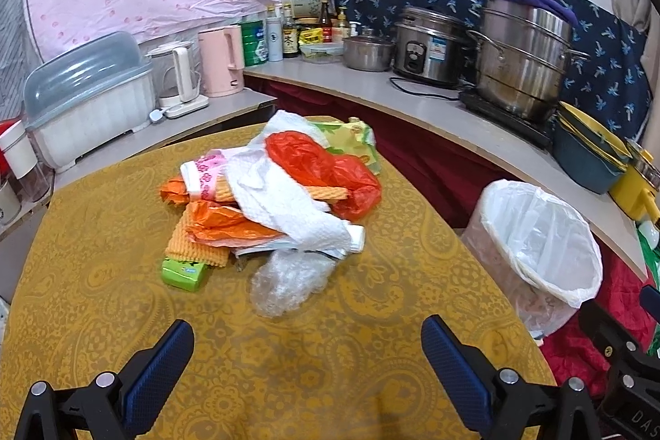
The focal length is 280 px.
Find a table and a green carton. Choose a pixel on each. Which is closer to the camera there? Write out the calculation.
Table: pixel (243, 396), depth ≈ 20.6 cm
Green carton: pixel (184, 272), depth ≈ 26.8 cm
Depths: 20.6 < 26.8
Answer: table
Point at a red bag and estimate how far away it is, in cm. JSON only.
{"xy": [327, 169], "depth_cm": 31.0}
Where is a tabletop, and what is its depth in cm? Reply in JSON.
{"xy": [304, 419], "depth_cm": 19.3}
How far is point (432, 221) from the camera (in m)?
0.347
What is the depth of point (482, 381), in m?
0.063
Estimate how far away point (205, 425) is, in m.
0.186
